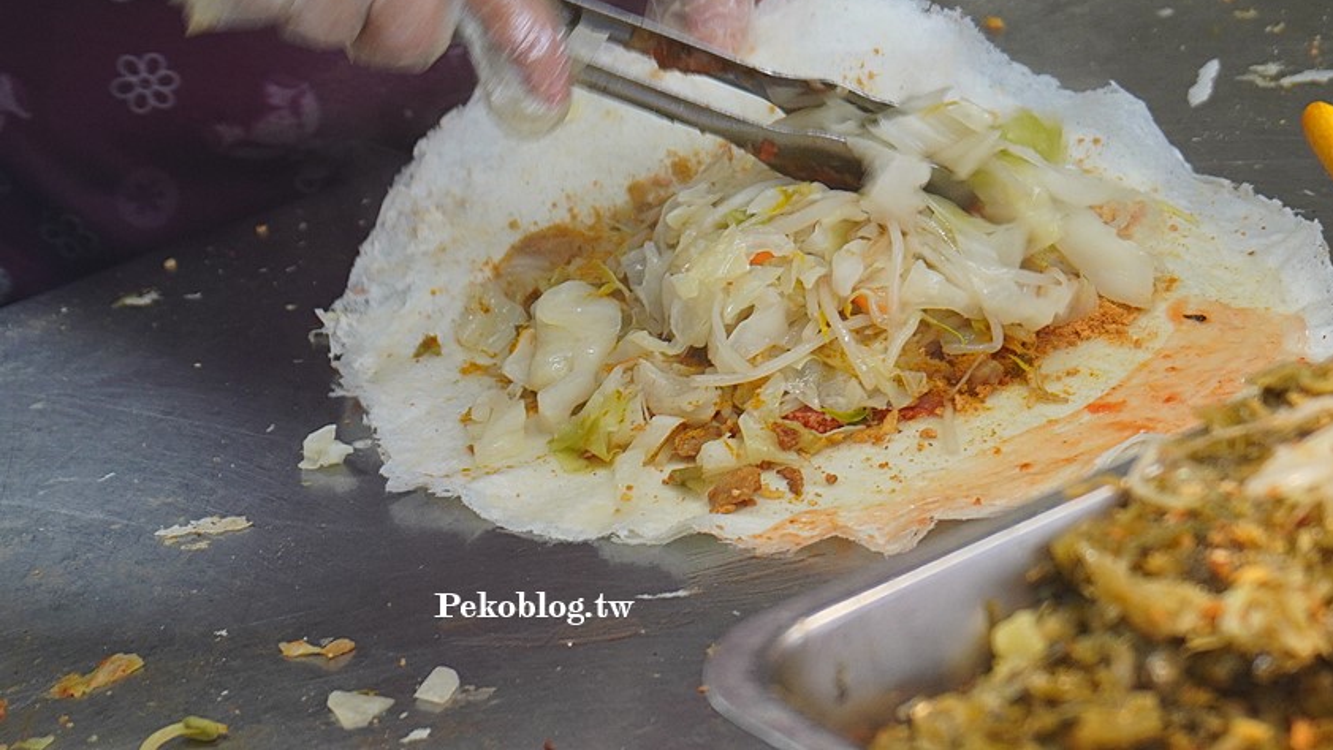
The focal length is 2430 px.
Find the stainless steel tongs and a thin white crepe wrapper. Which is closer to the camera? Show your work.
Stainless steel tongs: at (706, 119), depth ≈ 73.2 cm
Thin white crepe wrapper: at (632, 144), depth ≈ 82.9 cm
Comparison: 73.2 < 82.9
Closer: stainless steel tongs
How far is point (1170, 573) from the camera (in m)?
0.506
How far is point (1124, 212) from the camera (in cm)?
76.0
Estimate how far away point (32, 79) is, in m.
0.812
